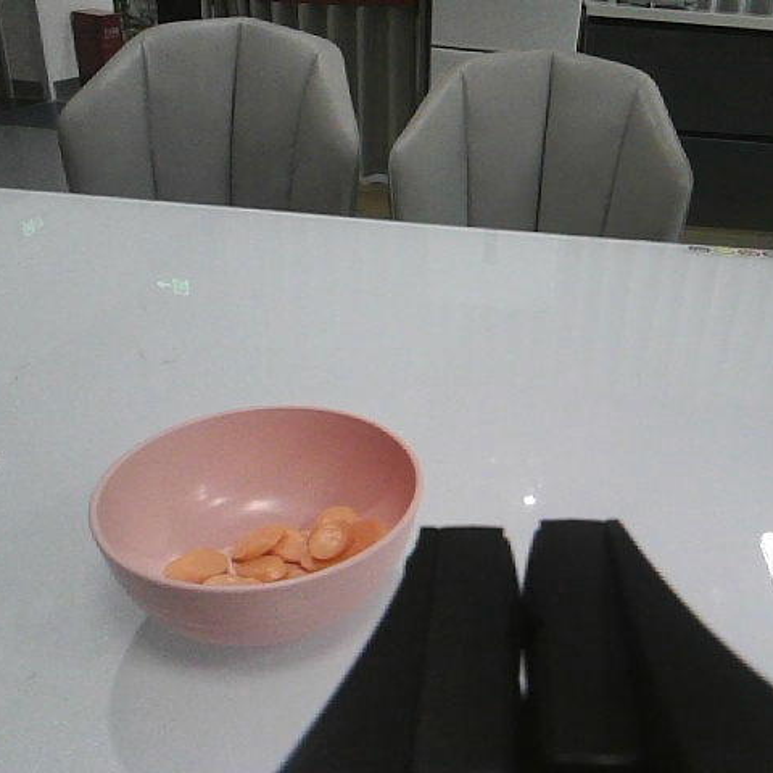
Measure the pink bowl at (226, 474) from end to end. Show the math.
True size ≈ 12.3 cm
Endpoints: (90, 525), (411, 525)
Apparent size = 411 - 90 = 321 px
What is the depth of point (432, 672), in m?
0.087
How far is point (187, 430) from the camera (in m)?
0.373
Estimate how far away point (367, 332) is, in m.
0.625
